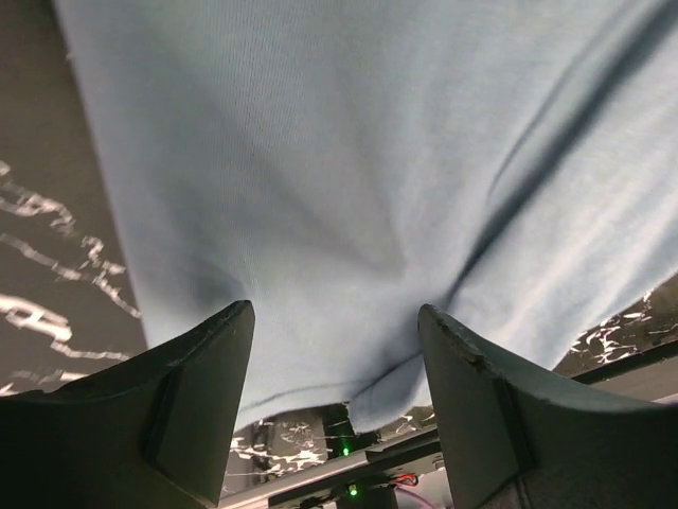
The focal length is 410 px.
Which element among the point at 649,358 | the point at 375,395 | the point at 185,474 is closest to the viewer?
the point at 185,474

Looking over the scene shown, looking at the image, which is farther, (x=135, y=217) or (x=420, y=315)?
(x=420, y=315)

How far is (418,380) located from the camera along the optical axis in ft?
0.69

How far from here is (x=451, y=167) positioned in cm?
12.8

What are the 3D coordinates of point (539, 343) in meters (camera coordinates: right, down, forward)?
(0.105, 0.045, 0.217)

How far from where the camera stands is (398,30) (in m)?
0.10

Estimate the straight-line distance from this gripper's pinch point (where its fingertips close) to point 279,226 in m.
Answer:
0.04

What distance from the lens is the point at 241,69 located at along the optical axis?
9.7cm

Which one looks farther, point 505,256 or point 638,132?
point 505,256

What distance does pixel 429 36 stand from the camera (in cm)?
9.9

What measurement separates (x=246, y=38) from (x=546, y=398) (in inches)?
3.70

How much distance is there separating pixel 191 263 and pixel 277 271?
0.100ft

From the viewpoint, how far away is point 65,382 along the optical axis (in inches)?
7.36

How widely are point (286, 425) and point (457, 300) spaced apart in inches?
6.67

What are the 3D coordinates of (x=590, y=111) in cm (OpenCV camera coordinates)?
(7.4, -4.3, 12.1)

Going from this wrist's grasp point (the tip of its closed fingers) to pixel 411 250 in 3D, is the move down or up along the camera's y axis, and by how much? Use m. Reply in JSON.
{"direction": "up", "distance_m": 0.022}

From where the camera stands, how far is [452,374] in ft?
0.36

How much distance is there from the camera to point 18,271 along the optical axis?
0.432ft

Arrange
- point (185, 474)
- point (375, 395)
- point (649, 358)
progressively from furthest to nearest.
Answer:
point (649, 358) > point (375, 395) > point (185, 474)

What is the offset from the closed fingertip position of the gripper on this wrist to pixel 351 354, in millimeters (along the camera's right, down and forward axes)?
(7, 28, 56)

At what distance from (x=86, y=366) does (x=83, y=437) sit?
0.502 ft

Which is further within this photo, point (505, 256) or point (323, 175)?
point (505, 256)

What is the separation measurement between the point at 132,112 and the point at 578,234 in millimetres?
153

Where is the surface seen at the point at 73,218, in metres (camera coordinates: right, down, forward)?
(-0.078, -0.012, 0.120)

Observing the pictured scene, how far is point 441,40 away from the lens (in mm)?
101

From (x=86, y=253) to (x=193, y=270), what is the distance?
0.110 feet

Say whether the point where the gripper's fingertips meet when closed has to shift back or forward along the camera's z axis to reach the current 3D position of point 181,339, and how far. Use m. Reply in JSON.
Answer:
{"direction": "back", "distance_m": 0.046}
